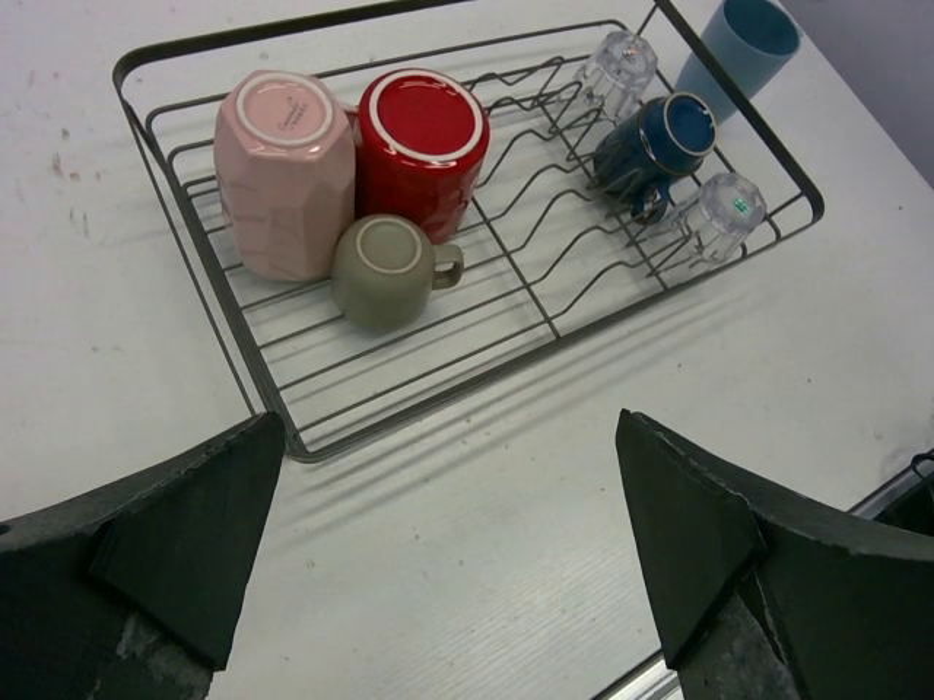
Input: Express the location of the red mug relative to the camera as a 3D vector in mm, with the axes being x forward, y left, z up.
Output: (338, 31, 124)
